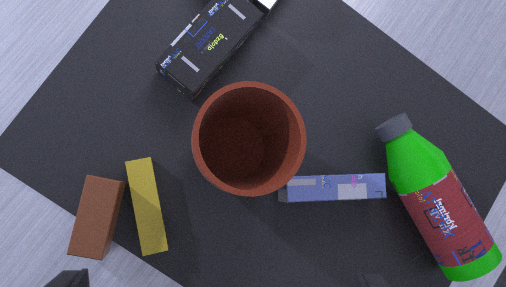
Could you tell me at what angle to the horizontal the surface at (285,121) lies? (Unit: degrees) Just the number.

87

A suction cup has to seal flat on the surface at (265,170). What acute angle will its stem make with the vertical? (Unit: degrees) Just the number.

79

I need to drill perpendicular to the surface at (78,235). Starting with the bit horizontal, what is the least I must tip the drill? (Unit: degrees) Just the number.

90

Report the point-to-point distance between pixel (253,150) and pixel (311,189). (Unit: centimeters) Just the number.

6

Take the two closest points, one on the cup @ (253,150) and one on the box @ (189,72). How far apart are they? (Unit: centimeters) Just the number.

2

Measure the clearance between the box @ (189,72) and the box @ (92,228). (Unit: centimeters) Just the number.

9

